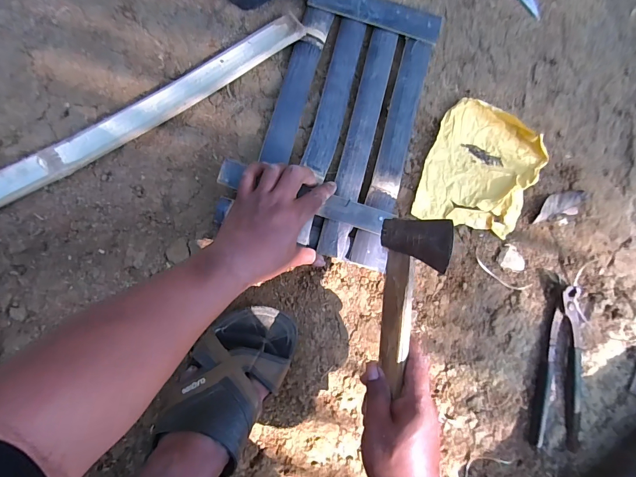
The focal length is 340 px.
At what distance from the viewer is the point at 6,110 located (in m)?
0.403

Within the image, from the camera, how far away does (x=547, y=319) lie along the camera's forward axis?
0.473 metres

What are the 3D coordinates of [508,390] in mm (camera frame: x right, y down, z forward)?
(252, 202, 466)

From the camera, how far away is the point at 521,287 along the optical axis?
18.93 inches

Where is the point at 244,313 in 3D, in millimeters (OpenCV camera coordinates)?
(-90, 91, 417)

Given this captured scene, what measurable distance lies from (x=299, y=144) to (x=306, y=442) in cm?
38.1

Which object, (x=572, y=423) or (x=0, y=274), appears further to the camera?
(x=572, y=423)

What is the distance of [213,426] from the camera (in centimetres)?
36.3

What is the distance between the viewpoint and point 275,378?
1.291 feet

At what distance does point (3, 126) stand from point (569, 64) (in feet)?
2.462

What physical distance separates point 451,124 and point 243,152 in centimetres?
28.4

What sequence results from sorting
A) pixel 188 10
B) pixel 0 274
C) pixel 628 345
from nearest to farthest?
pixel 0 274
pixel 188 10
pixel 628 345

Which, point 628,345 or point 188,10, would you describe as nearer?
point 188,10

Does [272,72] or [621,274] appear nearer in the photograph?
[272,72]

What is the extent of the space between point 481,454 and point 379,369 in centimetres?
23.6

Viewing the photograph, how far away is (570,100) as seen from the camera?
50.0cm

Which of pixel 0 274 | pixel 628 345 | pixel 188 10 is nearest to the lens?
pixel 0 274

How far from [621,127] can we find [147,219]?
66.7cm

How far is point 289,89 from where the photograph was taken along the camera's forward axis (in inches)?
17.16

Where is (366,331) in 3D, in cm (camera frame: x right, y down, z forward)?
(6.2, 12.1, 45.1)

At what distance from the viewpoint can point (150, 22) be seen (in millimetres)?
433

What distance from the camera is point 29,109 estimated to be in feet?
1.340

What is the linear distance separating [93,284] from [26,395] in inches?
10.35
